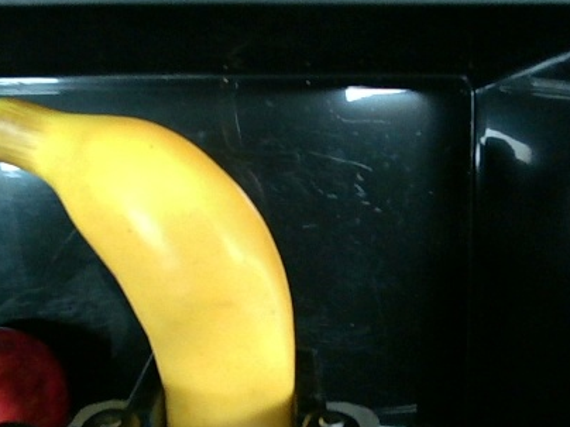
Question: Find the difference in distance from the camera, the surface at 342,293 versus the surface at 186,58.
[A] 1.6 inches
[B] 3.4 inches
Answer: [A]

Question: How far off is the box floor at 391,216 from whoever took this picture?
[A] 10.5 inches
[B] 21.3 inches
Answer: [A]

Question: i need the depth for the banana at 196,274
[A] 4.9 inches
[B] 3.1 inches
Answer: [A]

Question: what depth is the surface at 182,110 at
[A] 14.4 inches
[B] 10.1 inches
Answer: [B]

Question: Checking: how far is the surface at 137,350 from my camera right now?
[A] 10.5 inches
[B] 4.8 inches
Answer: [A]

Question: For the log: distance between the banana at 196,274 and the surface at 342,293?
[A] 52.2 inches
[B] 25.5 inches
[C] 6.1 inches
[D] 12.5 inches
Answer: [C]

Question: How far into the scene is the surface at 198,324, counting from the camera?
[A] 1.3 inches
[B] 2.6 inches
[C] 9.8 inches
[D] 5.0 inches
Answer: [D]

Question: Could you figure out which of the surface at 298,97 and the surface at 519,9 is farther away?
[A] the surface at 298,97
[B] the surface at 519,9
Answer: [A]

